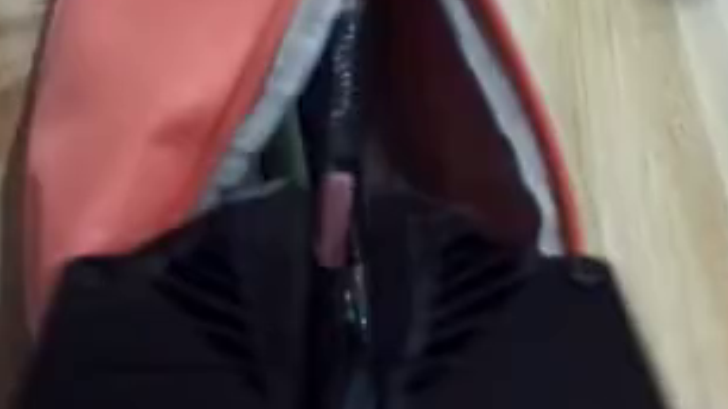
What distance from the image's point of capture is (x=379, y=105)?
0.770 ft

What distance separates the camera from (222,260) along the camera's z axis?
0.546 ft

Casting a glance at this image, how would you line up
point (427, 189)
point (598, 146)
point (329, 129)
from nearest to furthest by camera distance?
1. point (329, 129)
2. point (427, 189)
3. point (598, 146)

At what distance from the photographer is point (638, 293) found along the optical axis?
1.206 feet

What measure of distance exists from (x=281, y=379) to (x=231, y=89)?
0.228 ft

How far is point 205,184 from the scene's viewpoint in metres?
0.183

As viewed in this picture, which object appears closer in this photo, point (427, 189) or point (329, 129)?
point (329, 129)

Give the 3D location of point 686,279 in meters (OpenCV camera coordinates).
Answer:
(0.140, 0.032, 0.387)

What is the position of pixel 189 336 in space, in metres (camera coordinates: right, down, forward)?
(-0.030, 0.022, 0.148)

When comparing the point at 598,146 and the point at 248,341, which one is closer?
the point at 248,341

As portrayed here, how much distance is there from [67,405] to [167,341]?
20 millimetres

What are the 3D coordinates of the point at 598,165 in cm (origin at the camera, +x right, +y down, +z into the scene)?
(9.7, -1.7, 36.4)

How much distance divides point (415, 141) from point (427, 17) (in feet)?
0.110

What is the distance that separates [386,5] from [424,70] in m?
0.020

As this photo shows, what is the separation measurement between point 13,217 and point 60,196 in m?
0.054

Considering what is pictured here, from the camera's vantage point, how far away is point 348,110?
7.84 inches

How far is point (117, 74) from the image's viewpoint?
18.9 centimetres

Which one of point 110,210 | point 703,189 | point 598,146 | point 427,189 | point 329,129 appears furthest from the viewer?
point 703,189

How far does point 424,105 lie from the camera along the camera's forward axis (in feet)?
0.728

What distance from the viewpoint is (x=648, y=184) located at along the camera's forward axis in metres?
0.381

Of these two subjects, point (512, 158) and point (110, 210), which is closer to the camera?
point (110, 210)

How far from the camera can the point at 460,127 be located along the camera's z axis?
0.214 m
